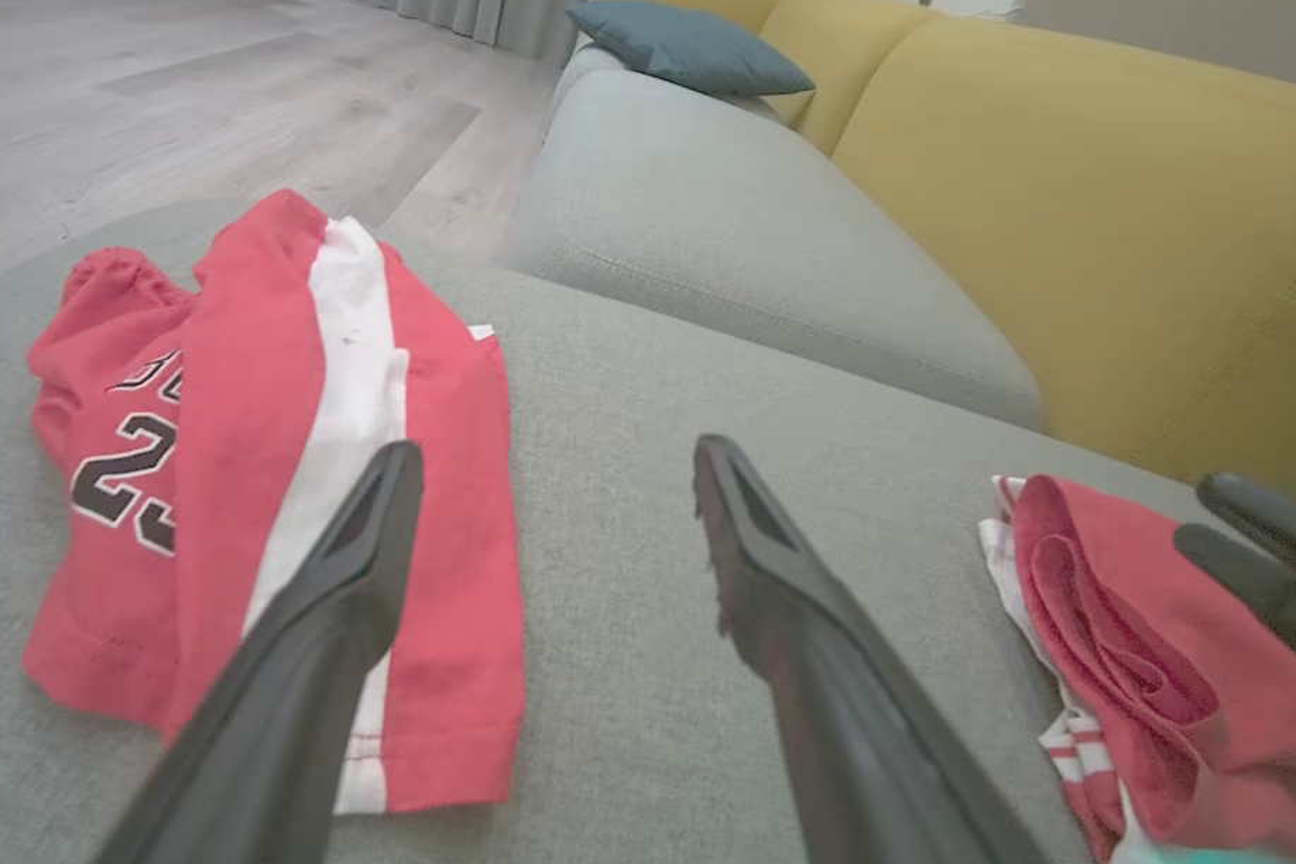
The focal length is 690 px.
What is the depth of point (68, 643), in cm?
16.1
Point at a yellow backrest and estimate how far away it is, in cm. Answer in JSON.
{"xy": [1183, 212], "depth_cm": 64.1}
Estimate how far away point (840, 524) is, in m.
0.302
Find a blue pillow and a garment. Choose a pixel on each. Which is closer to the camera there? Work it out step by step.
Blue pillow: pixel (682, 47), depth: about 154.9 cm
Garment: pixel (300, 364), depth: about 21.2 cm
Comparison: 21.2 < 154.9
Closer to the camera: garment
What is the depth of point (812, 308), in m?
0.645
